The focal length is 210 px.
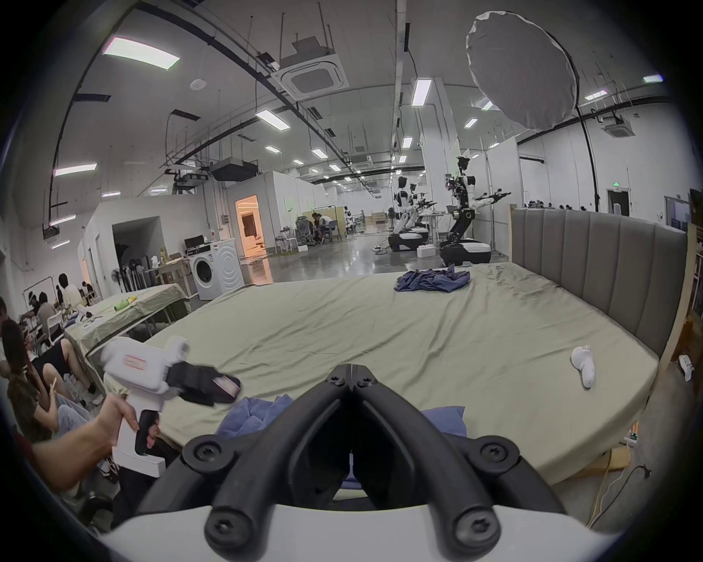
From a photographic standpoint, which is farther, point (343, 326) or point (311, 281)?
point (311, 281)

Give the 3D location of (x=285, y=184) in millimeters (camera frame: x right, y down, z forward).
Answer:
(-2493, -3660, 7082)

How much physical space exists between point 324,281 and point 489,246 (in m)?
2.323

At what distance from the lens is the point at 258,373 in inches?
18.79

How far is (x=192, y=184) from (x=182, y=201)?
72.4 cm

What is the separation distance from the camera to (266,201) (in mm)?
6868

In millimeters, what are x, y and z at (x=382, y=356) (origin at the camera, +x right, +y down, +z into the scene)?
(78, 190, 501)

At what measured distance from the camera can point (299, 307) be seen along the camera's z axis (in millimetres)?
898

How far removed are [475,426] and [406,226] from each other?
4436 millimetres

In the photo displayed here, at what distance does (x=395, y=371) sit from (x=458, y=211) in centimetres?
268.0

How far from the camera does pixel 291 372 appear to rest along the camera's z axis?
480 millimetres

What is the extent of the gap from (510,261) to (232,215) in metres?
8.691

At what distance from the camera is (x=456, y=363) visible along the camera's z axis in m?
0.427

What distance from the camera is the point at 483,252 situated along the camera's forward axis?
7.685ft

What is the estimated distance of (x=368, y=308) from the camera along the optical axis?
790 millimetres

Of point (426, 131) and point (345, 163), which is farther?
point (345, 163)

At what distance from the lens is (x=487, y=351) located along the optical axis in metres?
0.434

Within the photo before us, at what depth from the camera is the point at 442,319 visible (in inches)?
24.78

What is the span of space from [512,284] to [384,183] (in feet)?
24.351

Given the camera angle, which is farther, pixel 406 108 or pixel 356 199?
pixel 356 199

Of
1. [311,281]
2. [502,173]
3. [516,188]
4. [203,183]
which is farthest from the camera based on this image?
[203,183]

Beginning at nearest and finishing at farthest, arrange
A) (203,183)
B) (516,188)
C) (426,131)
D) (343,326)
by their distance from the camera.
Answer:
(343,326) → (516,188) → (426,131) → (203,183)

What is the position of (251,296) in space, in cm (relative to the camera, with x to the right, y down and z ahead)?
(-59.1, 8.9, 114.4)
